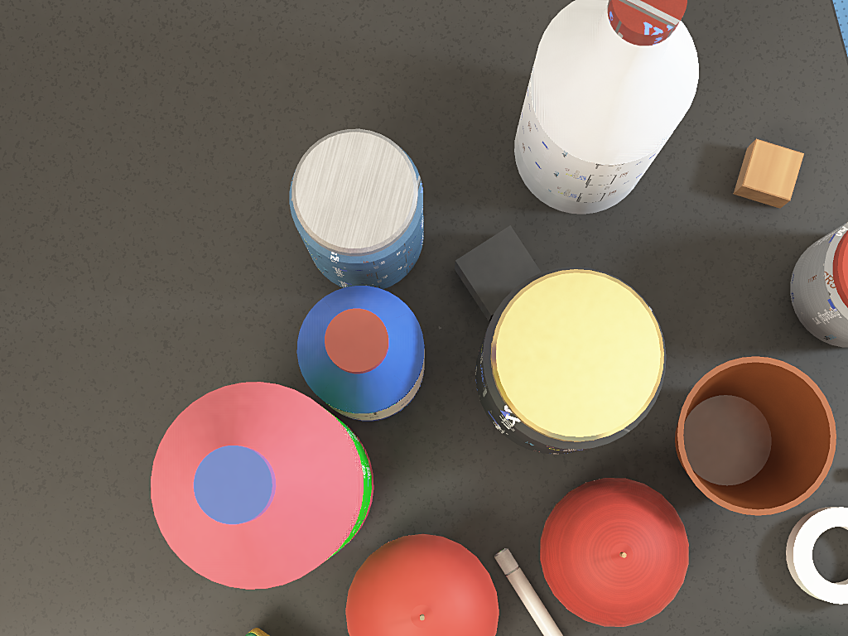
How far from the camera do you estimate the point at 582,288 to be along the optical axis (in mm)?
809

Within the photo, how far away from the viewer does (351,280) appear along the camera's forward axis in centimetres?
90.4

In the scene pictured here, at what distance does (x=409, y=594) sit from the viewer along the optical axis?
87.0 cm

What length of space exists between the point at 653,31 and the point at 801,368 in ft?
1.129

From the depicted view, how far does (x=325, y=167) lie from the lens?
0.817 m

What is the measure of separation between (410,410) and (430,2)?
0.775 feet

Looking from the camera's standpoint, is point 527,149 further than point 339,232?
Yes

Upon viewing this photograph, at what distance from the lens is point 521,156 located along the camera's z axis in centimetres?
93.2

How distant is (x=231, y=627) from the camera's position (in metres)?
0.942

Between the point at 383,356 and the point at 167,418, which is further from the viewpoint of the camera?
the point at 167,418

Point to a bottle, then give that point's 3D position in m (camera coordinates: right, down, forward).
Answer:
[362,353], at (-0.029, 0.017, 0.791)

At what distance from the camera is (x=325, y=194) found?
81.5cm

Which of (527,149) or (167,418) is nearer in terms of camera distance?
(527,149)

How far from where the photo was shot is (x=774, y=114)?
970mm

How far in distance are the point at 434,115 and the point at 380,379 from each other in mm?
212

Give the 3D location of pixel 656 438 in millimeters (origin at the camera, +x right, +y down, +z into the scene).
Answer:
(131, 68, 952)

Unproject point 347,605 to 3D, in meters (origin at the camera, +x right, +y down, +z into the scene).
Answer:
(-0.041, 0.153, 0.898)

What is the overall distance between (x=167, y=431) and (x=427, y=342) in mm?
265
